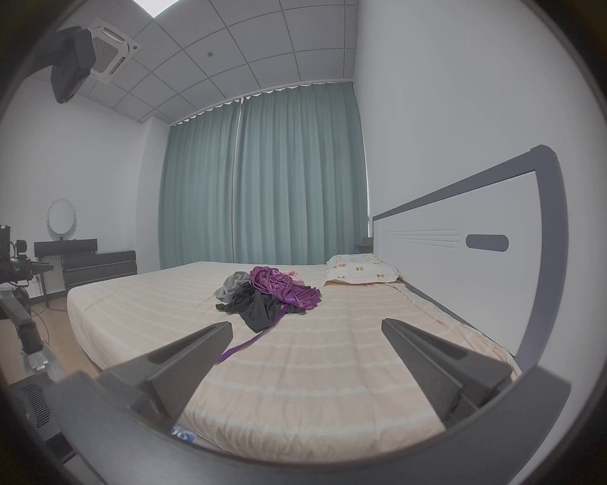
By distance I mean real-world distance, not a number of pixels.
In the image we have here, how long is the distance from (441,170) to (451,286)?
424 mm

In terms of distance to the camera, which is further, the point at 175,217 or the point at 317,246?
the point at 175,217

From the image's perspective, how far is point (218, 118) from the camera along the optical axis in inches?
80.40

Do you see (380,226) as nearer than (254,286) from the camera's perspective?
No

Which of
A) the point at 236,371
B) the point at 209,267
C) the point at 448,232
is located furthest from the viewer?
the point at 209,267

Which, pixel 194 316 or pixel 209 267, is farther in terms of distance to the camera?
pixel 209 267

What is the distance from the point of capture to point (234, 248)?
6.809 ft

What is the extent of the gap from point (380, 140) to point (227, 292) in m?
1.53

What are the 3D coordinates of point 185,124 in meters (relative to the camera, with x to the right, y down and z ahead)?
(-2.128, -2.139, 2.162)

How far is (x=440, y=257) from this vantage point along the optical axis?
0.50 meters

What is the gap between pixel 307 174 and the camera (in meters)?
1.88

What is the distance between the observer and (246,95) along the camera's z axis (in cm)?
193.1

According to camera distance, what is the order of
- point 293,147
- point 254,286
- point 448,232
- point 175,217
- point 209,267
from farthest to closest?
point 175,217
point 293,147
point 209,267
point 254,286
point 448,232

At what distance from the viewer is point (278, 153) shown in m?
1.92

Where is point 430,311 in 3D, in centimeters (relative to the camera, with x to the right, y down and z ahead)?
(46.0, 25.0, 47.4)

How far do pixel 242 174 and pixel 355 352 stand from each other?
2.25 meters

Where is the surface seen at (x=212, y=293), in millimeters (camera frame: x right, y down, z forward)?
(-476, 265, 773)

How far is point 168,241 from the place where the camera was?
7.479ft

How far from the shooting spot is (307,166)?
187.6 cm

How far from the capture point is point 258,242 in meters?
2.02

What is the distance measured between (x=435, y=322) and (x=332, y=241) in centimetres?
150.6

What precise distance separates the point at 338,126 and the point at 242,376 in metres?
2.38

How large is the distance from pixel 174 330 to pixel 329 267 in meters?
0.94
